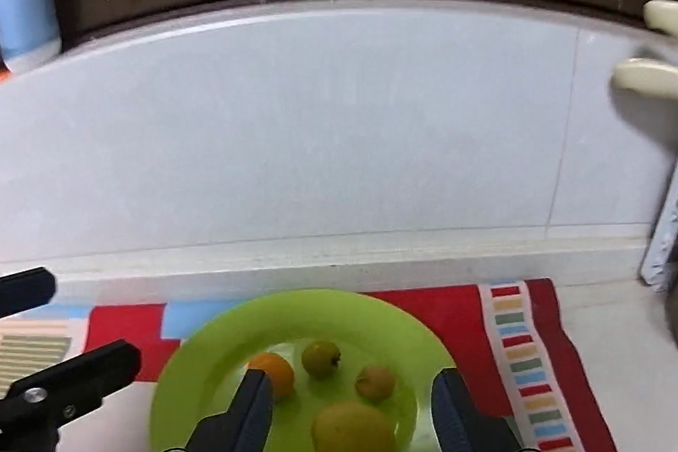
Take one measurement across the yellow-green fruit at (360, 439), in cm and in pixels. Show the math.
Actual span ~ 4.6 cm
Edges: (314, 449), (394, 433)
Span in pixels = sqrt((394 - 314)**2 + (449 - 433)**2) = 82 px
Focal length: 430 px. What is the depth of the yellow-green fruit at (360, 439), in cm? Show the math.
Distance from the camera = focal length * actual span / span in pixels = 430 * 4.6 / 82 = 24.1 cm
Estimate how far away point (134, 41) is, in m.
0.253
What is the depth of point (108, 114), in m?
0.282
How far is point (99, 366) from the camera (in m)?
0.120
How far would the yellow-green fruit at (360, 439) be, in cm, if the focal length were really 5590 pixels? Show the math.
Distance from the camera = focal length * actual span / span in pixels = 5590 * 4.6 / 82 = 313.6 cm
